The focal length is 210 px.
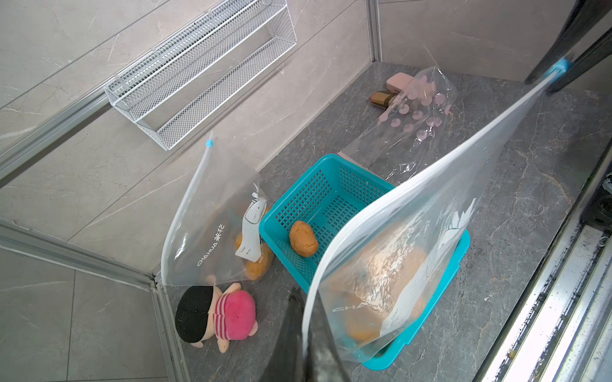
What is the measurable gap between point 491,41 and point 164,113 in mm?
963

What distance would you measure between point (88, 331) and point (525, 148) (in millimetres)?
1051

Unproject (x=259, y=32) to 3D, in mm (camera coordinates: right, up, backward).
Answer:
(-133, 403, -616)

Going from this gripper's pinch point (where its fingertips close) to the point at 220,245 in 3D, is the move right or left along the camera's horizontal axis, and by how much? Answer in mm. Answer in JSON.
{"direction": "left", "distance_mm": 151}

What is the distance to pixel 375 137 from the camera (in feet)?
2.21

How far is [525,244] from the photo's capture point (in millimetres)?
399

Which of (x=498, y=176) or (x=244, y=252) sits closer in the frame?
(x=244, y=252)

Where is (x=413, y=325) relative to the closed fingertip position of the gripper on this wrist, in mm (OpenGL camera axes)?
(154, -140, -209)

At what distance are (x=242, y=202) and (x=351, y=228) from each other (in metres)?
0.39

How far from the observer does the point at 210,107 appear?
523mm

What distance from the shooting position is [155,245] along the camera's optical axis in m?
0.68

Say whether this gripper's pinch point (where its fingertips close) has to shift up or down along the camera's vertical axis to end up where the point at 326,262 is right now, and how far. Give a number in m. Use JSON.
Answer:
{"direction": "up", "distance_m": 0.022}

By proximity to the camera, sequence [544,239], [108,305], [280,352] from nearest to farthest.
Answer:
[280,352] → [544,239] → [108,305]

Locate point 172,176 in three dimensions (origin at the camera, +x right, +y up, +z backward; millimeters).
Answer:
(-390, 16, -626)

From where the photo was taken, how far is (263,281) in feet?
1.76

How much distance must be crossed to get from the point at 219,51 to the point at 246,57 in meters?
0.14

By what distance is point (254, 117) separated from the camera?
0.71 meters

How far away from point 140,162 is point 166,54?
26.7 centimetres

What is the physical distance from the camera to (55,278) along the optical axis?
48.7cm

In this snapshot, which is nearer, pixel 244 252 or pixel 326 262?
pixel 326 262

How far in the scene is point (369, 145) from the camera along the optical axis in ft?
2.18

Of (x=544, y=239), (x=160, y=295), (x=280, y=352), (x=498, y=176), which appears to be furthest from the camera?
(x=160, y=295)

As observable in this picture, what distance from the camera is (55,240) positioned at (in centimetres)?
51.4

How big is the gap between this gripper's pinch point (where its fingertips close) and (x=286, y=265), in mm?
347

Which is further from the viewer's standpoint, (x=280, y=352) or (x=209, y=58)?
(x=209, y=58)

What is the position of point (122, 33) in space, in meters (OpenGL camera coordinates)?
(-0.380, 0.289, -0.444)

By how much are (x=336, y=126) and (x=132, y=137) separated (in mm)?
598
